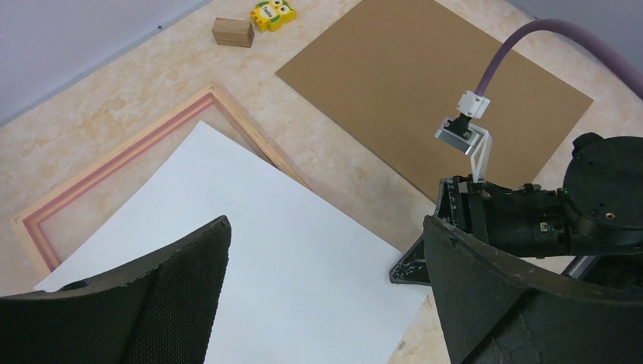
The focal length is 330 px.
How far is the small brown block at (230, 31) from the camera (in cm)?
53.9
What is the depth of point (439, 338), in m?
0.398
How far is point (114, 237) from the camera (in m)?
0.428
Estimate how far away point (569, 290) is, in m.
0.067
